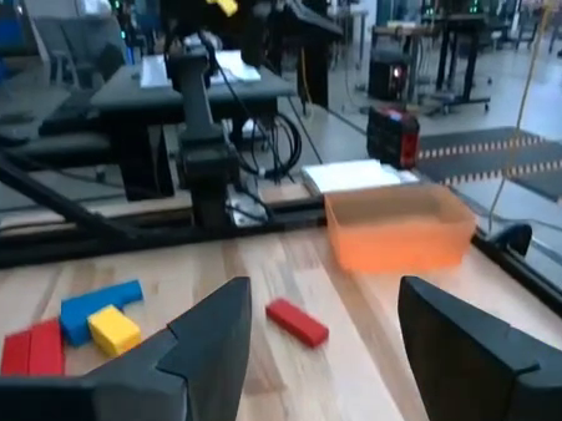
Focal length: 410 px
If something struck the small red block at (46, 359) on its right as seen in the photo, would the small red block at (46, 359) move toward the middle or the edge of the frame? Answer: The edge
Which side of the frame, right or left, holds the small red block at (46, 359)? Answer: Left
